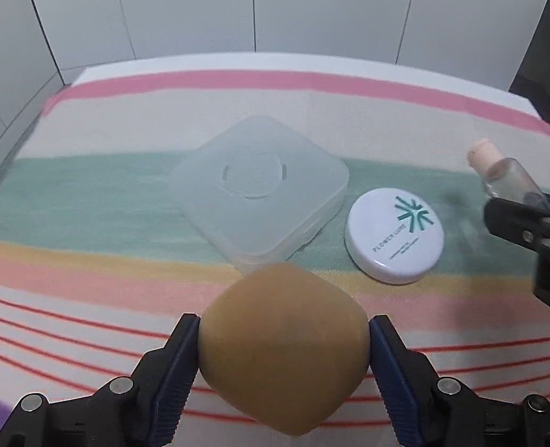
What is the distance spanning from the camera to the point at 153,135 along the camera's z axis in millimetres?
234

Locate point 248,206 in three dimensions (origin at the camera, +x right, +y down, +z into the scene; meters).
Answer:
(-0.013, -0.008, 0.165)

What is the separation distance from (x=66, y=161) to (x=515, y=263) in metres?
0.339

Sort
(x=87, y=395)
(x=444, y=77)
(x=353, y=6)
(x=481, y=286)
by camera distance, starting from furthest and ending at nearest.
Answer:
(x=353, y=6), (x=444, y=77), (x=481, y=286), (x=87, y=395)

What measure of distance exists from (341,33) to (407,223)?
948 mm

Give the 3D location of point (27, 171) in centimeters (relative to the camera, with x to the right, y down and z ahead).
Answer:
(-21.2, -4.8, 22.0)

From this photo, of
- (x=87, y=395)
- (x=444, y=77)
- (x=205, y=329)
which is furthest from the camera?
(x=444, y=77)

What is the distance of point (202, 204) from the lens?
0.166m

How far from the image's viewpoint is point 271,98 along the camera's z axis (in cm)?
25.7

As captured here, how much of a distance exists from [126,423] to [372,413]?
4.52 inches

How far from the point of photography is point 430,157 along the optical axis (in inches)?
8.69

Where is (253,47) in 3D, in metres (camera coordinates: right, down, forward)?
(-0.074, -0.590, 0.984)

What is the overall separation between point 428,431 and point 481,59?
3.824 ft

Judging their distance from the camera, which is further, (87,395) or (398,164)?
(398,164)

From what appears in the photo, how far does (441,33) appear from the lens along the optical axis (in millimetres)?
799

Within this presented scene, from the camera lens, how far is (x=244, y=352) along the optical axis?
103 millimetres

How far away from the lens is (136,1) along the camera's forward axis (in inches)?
33.32

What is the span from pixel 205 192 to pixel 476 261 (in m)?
0.166

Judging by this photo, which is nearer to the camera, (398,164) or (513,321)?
(513,321)

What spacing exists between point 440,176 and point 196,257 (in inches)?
6.83

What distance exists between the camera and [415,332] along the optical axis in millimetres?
152

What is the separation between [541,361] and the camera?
134 millimetres

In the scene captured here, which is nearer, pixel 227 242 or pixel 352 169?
pixel 227 242
